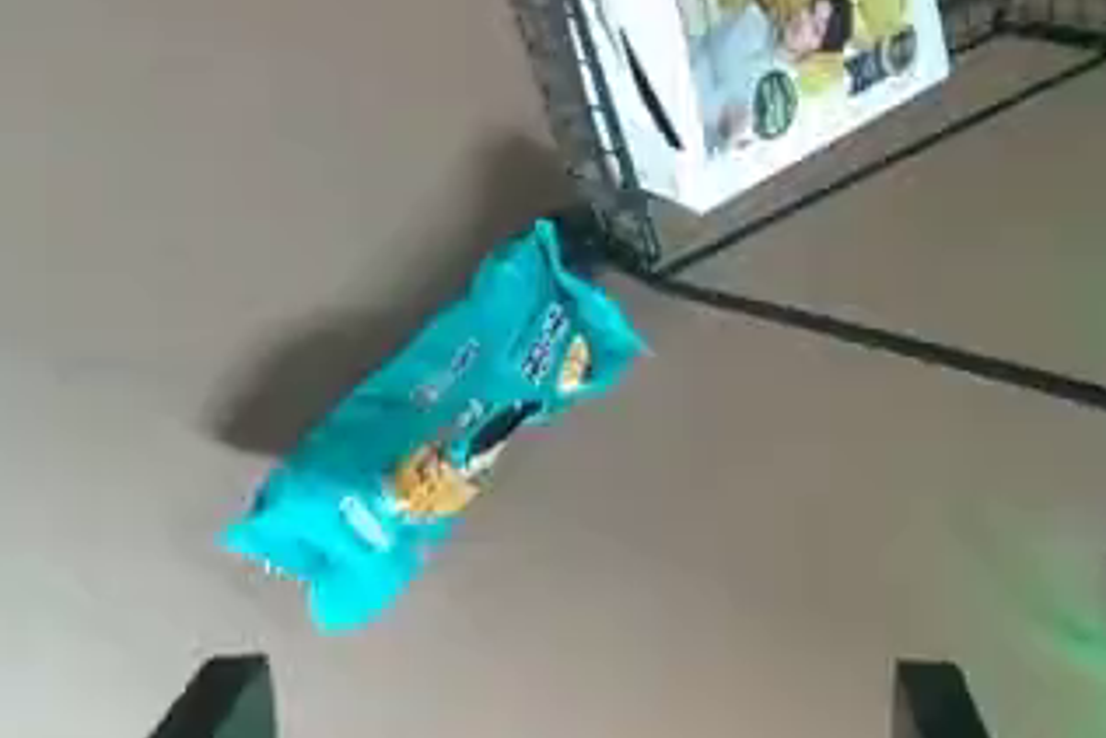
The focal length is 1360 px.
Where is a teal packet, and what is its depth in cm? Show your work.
Position in the image: (376, 480)
Endpoints: (294, 576), (586, 284)
Apparent size = √((586 − 294)² + (576 − 284)²) = 413 px
Real size ≈ 11.1 cm
Depth = focal length × real size ÷ apparent size = 1360 × 11.1 ÷ 413 = 36.6 cm
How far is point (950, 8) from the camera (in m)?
0.454
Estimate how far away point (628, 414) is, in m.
0.436
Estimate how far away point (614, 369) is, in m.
0.396
